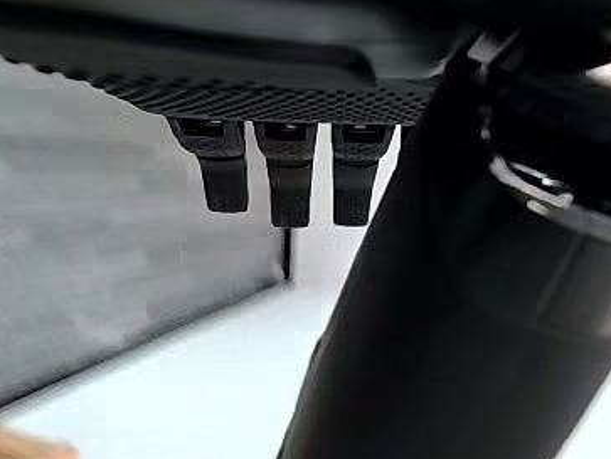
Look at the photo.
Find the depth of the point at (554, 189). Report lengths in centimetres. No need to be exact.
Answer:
7 centimetres
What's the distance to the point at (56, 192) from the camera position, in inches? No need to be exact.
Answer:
33 inches
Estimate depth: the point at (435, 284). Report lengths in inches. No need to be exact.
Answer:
2 inches
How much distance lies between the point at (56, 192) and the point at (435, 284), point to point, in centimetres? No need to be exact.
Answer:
88 centimetres
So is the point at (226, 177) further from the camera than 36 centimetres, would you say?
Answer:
no
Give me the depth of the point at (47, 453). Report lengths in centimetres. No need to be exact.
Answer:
38 centimetres
